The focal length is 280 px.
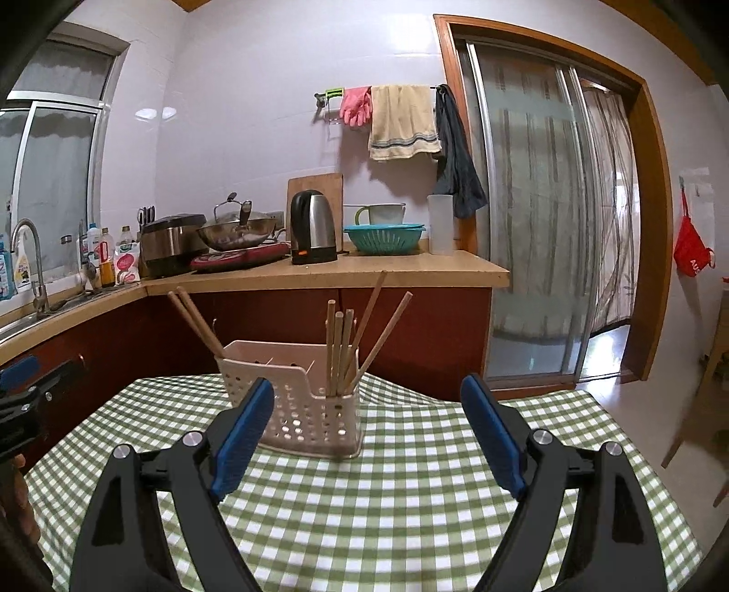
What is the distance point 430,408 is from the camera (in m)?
0.432

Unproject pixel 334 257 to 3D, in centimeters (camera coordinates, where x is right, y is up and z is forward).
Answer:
(-10.1, 15.6, 86.6)

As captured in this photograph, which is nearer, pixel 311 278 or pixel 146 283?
pixel 311 278

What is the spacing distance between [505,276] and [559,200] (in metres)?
1.126

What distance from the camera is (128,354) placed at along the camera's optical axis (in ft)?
2.177

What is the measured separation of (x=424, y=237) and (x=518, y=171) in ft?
2.481

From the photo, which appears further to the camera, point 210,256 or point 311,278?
point 210,256

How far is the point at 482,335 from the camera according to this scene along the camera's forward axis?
66.0 centimetres

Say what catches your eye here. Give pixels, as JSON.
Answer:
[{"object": "glass sliding door", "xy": [546, 218]}]

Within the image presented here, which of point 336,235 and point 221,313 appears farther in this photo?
point 336,235

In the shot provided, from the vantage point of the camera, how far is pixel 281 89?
3.329ft

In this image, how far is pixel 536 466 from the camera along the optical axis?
0.200 feet

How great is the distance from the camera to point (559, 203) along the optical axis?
122.3cm

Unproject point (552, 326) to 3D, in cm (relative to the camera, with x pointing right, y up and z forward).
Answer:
(111.4, -11.3, 140.4)

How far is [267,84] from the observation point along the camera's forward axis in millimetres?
1009

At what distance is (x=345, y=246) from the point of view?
1.133 m

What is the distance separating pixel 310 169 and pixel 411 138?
1.529ft

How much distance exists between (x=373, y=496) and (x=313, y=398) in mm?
138
